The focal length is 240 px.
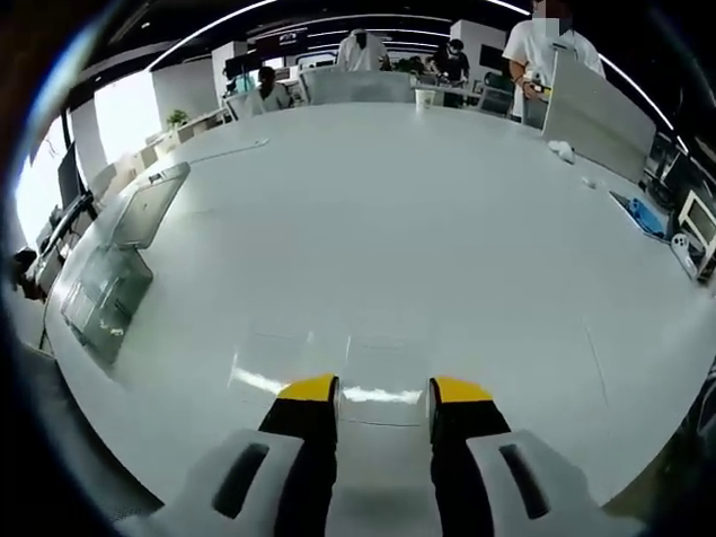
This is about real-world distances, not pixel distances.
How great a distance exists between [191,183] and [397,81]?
925 mm

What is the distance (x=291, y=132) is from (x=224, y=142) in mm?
257

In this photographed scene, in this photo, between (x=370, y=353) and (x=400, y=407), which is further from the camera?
(x=370, y=353)

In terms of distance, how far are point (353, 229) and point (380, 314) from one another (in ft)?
0.305

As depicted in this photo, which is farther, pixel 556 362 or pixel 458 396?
pixel 556 362

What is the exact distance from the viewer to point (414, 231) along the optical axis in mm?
211

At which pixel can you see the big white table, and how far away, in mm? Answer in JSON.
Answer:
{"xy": [448, 212], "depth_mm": 231}

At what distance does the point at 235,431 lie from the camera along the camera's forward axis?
0.335 feet

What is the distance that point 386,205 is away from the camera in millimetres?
243

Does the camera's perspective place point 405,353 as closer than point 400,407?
No

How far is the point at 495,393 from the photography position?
0.357ft

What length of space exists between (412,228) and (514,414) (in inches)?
6.89

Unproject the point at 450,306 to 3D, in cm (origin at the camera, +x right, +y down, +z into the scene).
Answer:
(6.4, 2.6, 15.4)

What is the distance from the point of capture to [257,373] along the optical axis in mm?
129

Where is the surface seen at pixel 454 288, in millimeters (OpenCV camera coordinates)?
(71, 14, 164)

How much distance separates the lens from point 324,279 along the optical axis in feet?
0.586

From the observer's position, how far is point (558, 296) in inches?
5.85

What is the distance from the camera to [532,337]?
0.128 metres
